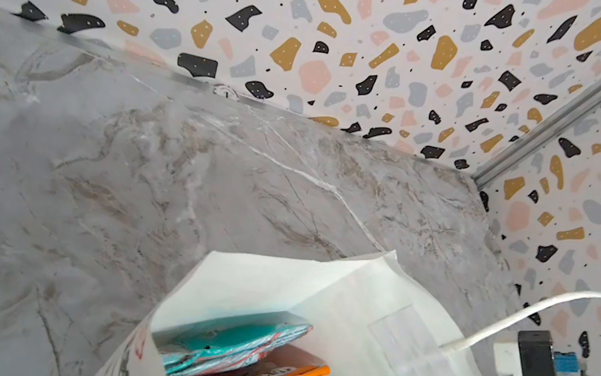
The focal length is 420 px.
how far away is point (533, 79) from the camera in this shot 0.752 metres
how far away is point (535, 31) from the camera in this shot 0.667 metres
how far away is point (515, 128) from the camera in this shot 0.854 metres
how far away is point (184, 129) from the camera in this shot 0.550 metres
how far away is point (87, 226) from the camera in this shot 0.421 metres
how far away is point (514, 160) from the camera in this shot 0.901 metres
